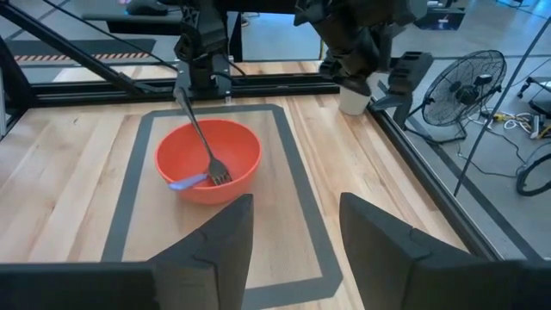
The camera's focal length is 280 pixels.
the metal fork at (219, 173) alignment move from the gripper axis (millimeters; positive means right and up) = [-94, -117]
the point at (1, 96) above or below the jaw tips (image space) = above
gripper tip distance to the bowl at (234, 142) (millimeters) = 364
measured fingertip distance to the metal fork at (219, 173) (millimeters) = 327
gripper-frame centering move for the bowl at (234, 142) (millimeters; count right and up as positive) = [-76, -85]
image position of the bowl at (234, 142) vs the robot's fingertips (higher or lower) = higher
